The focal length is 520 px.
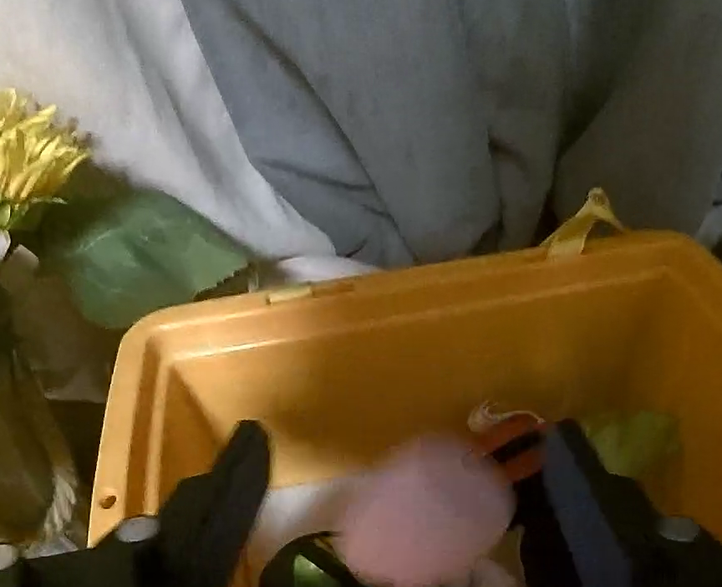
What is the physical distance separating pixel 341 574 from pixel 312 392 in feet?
0.29

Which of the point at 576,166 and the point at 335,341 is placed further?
the point at 576,166

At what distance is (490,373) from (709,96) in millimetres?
191

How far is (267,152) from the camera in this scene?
338 millimetres

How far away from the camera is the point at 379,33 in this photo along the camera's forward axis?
0.21 meters

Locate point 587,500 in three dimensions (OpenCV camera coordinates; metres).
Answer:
(0.041, 0.038, 0.082)

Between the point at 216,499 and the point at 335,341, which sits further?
the point at 335,341

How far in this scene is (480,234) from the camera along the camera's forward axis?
310 millimetres

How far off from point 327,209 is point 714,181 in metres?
0.27

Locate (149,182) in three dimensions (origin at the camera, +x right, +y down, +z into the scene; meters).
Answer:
(-0.115, -0.059, 0.257)

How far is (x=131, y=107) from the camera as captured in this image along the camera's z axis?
0.773ft

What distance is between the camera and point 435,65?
22.2 cm

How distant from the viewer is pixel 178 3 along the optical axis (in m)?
0.26

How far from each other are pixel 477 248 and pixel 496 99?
97mm

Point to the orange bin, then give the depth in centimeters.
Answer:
[380, 348], 23.4 centimeters

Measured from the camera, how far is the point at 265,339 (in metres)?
0.22

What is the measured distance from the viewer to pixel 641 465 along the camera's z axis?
0.23 m

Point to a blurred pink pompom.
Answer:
(426,511)

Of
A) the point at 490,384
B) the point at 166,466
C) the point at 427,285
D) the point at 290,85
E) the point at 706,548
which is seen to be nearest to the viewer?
the point at 706,548
